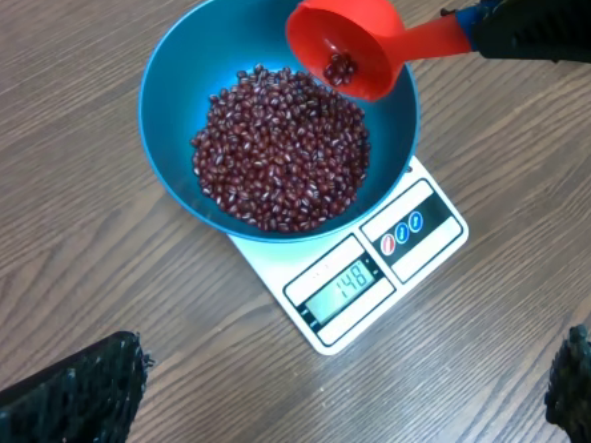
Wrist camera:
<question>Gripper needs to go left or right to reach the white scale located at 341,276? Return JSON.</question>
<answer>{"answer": "left"}</answer>
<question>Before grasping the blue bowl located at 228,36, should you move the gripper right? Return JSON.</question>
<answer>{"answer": false}</answer>
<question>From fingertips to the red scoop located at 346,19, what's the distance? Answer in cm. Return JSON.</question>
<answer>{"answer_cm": 16.3}</answer>
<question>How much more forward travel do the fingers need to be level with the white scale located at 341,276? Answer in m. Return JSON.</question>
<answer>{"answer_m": 0.196}</answer>
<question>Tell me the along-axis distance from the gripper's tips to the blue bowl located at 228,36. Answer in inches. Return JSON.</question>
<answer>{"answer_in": 9.7}</answer>
